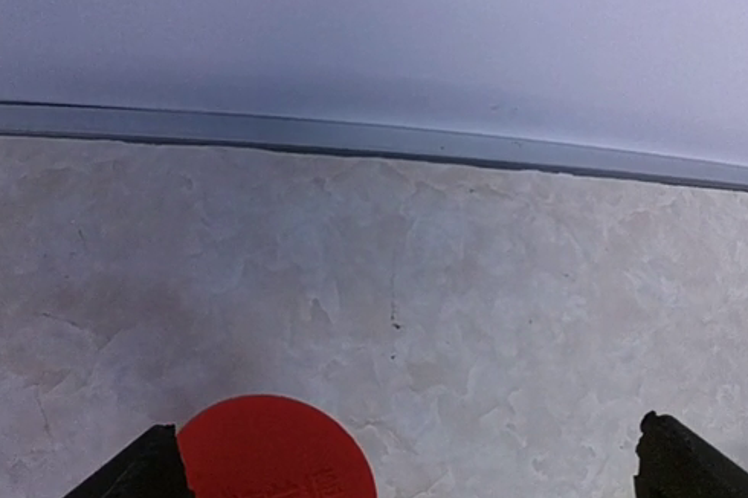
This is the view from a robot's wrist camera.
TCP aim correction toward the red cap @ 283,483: 29 millimeters to the left and 20 millimeters down.
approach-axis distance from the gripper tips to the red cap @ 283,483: 5 millimeters.
